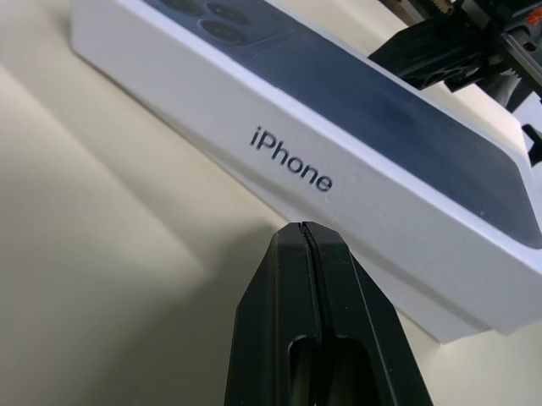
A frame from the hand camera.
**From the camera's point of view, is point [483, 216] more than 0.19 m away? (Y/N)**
N.

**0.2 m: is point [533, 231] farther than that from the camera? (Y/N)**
N.

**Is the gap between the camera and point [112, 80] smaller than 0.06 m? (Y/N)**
N.

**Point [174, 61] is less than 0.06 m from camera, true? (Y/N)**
N.

